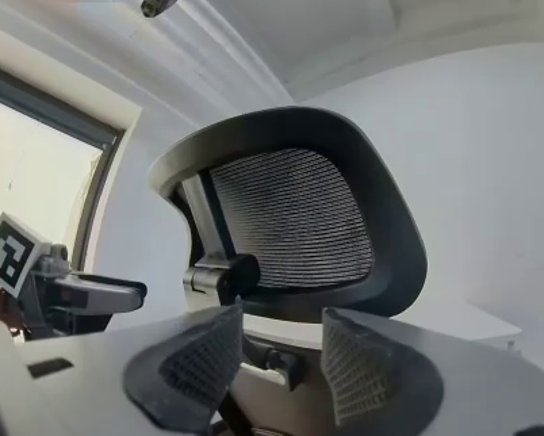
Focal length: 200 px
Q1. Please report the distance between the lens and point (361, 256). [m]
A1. 0.16 metres from the camera.

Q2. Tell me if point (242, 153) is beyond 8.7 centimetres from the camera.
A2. Yes.

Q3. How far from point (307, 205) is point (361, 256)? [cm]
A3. About 6 centimetres.

